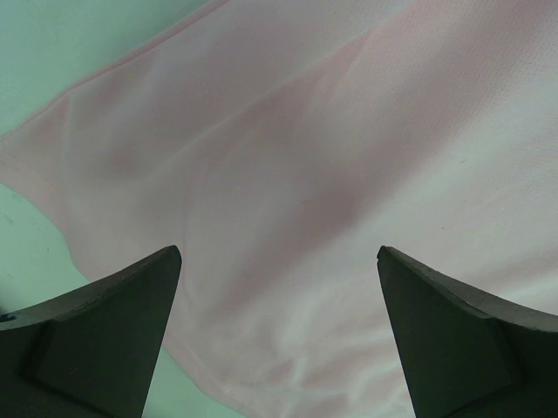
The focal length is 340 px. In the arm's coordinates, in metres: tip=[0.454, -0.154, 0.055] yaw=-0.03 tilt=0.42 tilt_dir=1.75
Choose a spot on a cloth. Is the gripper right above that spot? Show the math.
Cloth: at (280, 139)
Spot straight below the gripper: (284, 214)
Error right in the picture ~ -0.001 m
Error up in the picture ~ 0.041 m
Picture right, in the arm's axes = (cos(yaw), sin(yaw)) = (cos(-0.03), sin(-0.03)) = (1.000, -0.030)
Picture up, in the arm's axes = (-sin(yaw), cos(yaw)) = (0.030, 1.000)
Move = error right * picture right + error up * picture up = -0.001 * (1.000, -0.030) + 0.041 * (0.030, 1.000) = (0.000, 0.041) m
New position = tip + move = (0.454, -0.154) + (0.000, 0.041) = (0.454, -0.113) m
Distance to move = sqrt(0.000**2 + 0.041**2) = 0.041 m
Lined up (within 0.02 m)? 0.041 >= 0.02, so no
